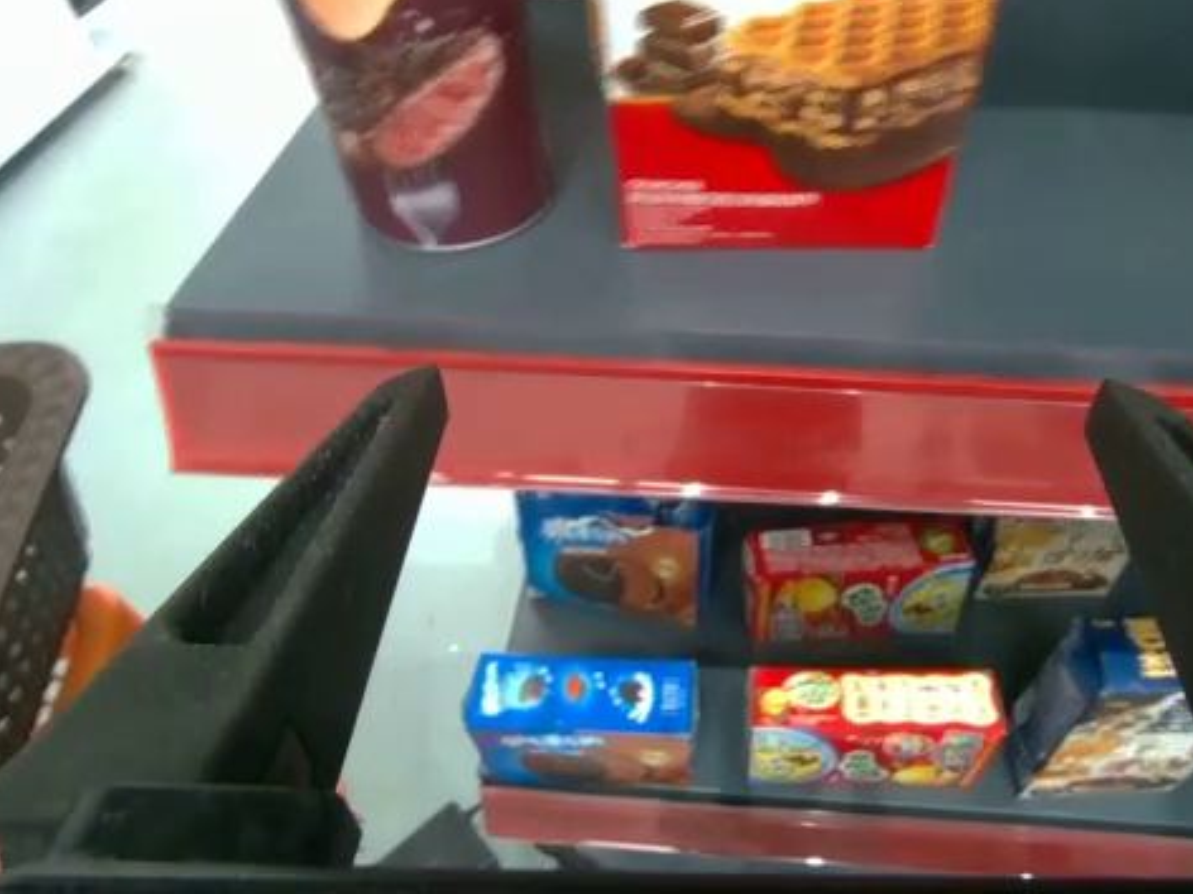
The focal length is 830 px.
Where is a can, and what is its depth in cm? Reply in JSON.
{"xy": [410, 46], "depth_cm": 20.7}
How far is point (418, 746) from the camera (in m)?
1.090
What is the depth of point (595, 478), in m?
0.243
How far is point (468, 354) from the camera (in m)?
0.230
